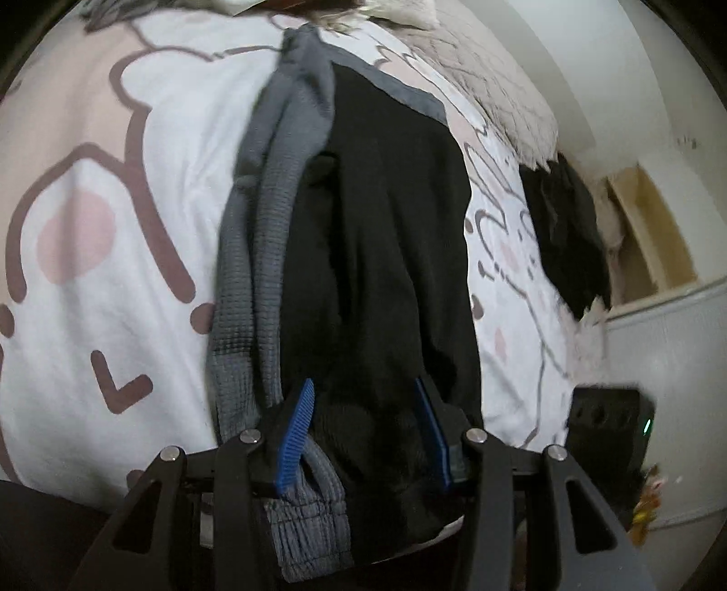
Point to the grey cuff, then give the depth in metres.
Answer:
[309,509], 0.102 metres

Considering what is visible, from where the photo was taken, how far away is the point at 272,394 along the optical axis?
0.354 feet

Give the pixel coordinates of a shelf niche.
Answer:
[650, 237]

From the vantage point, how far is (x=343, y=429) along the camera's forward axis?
129mm

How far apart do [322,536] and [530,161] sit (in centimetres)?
96.1

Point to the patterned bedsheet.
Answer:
[91, 237]

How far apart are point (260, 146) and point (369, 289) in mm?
106

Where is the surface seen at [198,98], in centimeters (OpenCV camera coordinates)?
(-10.8, -14.1, 12.2)

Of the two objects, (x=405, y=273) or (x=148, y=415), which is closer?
(x=148, y=415)

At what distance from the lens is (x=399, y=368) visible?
0.146 metres

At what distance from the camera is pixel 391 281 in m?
0.158

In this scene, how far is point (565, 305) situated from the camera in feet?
1.739

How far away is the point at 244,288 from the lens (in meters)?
0.111

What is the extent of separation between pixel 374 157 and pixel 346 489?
20.9 centimetres

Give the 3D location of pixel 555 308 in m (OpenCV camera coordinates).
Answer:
(0.382, -0.005, 0.453)

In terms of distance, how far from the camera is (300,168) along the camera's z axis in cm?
13.8

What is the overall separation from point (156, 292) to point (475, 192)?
378 mm

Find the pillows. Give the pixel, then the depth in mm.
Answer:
(491,87), 527 mm

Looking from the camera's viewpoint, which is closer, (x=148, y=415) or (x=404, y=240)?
(x=148, y=415)

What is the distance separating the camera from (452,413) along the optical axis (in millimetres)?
89

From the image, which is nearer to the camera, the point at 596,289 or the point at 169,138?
the point at 169,138
